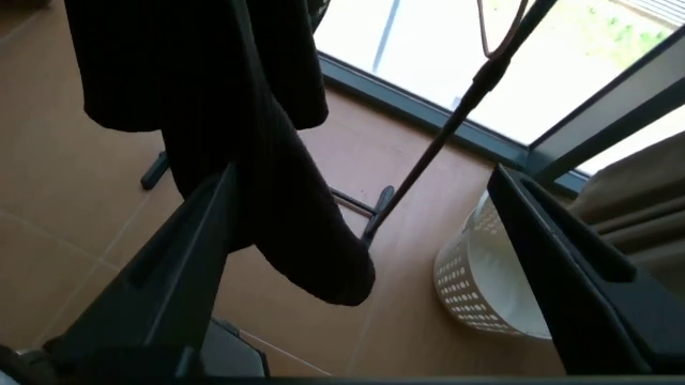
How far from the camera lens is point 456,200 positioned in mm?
1237

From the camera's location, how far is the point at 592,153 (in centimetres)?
99.3

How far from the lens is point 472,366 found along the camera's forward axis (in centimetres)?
107.9

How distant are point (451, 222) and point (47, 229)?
1270 mm

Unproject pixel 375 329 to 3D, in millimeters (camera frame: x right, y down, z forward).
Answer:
(110, 430, 1070)

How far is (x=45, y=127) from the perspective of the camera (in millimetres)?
1119

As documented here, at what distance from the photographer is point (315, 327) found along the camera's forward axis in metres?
1.049

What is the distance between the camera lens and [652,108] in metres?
0.816

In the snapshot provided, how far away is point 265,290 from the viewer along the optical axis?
3.493 ft

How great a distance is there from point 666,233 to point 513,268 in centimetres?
41.0

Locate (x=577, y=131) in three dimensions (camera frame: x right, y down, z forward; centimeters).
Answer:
(70.8, -17.7, 102.5)

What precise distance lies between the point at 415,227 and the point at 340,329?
16.32 inches

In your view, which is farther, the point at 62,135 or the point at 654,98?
the point at 62,135

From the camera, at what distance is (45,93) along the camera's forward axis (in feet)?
3.789

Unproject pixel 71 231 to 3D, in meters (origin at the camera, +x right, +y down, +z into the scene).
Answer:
(-0.802, 0.123, 1.028)

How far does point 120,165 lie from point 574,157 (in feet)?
4.627

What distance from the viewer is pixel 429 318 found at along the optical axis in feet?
3.628

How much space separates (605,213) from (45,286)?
5.510ft

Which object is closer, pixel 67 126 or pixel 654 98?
pixel 654 98

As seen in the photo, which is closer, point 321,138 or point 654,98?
point 654,98

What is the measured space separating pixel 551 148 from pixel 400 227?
55.1 centimetres
